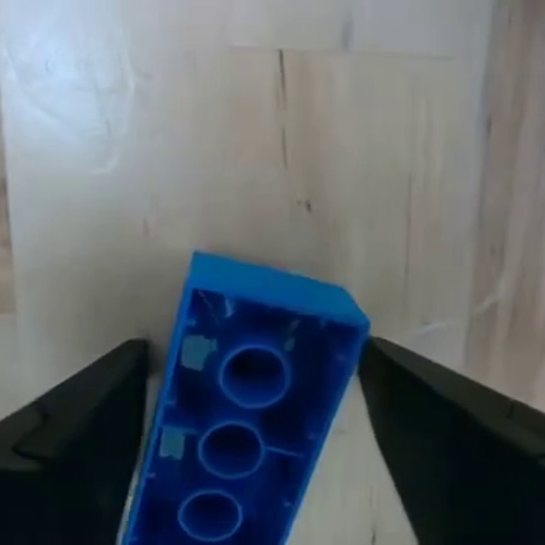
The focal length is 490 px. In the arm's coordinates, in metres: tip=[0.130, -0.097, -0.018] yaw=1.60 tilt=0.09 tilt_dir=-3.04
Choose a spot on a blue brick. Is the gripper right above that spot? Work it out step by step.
Blue brick: at (250, 409)
Going straight down, the gripper lands at: (261, 362)
Offset right in the image ≈ -0.004 m
Offset up in the image ≈ 0.002 m
Image right, in the arm's axes = (cos(yaw), sin(yaw)) = (cos(1.60), sin(1.60)) = (-0.029, 1.000)
Image up, in the arm's axes = (-sin(yaw), cos(yaw)) = (-1.000, -0.029)
Move = offset right · image right + offset up · image up = -0.004 · (-0.029, 1.000) + 0.002 · (-1.000, -0.029) = (-0.002, -0.004) m
New position = tip + move = (0.130, -0.097) + (-0.002, -0.004) = (0.128, -0.101) m
Distance to move = √((-0.002)² + (-0.004)²) = 0.004 m
Lined up (within 0.02 m)? 0.004 < 0.02, so yes
